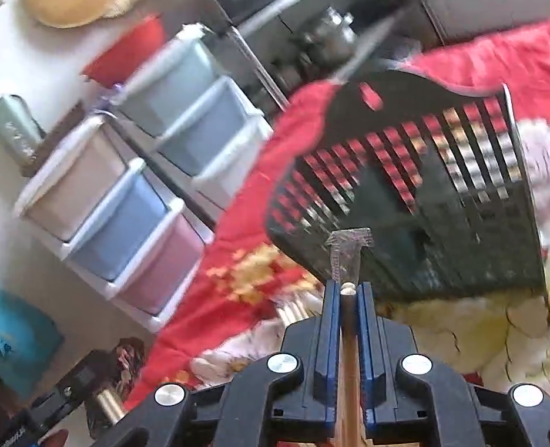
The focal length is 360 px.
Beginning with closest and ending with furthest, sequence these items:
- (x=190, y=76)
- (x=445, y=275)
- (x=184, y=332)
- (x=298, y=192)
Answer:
(x=445, y=275)
(x=298, y=192)
(x=184, y=332)
(x=190, y=76)

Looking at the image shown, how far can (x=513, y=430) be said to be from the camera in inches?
2.06

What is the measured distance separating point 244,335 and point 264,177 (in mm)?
293

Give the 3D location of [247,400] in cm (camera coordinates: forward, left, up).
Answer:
(7.0, 0.7, -3.7)

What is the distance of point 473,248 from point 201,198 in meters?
0.929

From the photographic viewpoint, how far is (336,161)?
0.891 feet

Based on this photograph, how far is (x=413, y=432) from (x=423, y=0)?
2054 mm

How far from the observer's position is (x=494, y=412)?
0.197 feet

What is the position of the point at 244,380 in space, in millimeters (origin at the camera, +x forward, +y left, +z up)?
(77, 8, -35)

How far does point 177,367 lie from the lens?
1.374 feet

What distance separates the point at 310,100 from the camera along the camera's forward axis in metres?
0.690

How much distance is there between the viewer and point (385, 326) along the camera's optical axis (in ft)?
0.313

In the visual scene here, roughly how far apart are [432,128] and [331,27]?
3.830 feet

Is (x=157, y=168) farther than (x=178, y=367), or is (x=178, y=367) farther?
(x=157, y=168)

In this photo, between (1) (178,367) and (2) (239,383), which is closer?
(2) (239,383)

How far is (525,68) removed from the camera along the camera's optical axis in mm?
351

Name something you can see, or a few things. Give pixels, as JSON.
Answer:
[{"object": "black perforated utensil holder", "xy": [410, 194]}]

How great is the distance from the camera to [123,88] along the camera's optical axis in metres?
0.830
